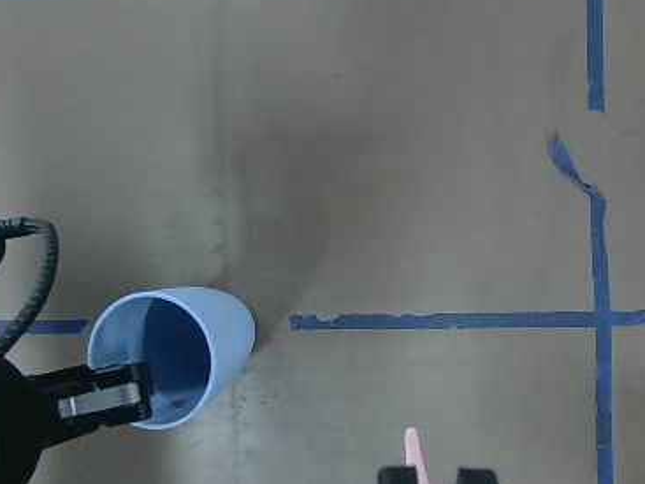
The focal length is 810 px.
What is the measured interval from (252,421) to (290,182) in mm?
170

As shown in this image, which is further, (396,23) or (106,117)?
(106,117)

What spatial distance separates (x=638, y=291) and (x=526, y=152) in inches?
4.54

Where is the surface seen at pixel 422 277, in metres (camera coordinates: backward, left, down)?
(-0.541, -0.067, 0.024)

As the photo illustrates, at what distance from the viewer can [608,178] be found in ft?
1.669

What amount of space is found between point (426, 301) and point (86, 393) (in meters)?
0.238

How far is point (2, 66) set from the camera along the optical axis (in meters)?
0.591

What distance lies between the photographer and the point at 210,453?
586 mm

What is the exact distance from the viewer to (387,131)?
1.759 ft

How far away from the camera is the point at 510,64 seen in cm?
51.5

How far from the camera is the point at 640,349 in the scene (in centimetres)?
51.5

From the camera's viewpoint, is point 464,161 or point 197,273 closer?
point 464,161

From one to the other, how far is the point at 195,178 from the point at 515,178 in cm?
21.8

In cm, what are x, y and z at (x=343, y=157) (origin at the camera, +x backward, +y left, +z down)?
(-54.4, -1.4, -5.7)

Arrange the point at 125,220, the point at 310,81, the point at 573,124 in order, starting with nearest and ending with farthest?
the point at 573,124 → the point at 310,81 → the point at 125,220

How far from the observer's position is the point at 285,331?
0.565 m

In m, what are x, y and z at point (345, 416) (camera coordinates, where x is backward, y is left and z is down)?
(-0.562, -0.016, 0.119)

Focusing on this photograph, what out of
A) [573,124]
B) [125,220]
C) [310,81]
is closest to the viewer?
[573,124]

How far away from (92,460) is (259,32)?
1.076ft

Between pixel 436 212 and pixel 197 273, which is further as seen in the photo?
pixel 197 273

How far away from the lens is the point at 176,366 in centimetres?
54.7

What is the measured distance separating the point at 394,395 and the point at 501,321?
8.9 cm

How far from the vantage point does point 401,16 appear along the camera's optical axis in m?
0.527
